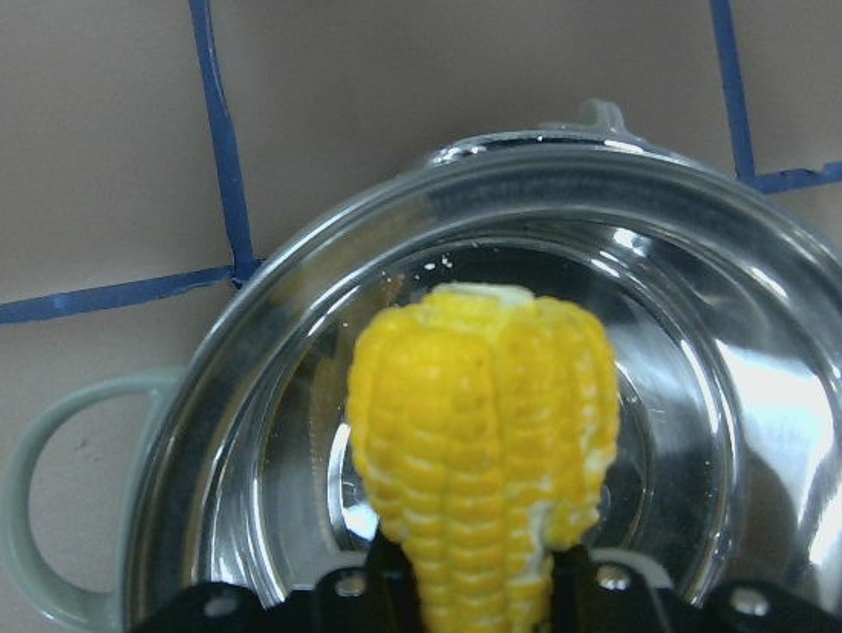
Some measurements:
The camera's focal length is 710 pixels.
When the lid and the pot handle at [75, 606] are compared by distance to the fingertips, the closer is the pot handle.
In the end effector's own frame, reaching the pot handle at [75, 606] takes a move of 10.3 cm left, 3.6 cm down and 2.4 cm forward.
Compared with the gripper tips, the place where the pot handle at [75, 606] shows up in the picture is lower.
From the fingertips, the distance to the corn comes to 5.0 cm.
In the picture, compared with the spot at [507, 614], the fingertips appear higher.
